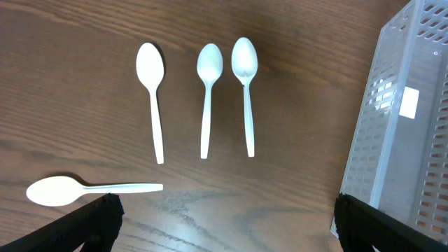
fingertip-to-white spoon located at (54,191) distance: 31 cm.
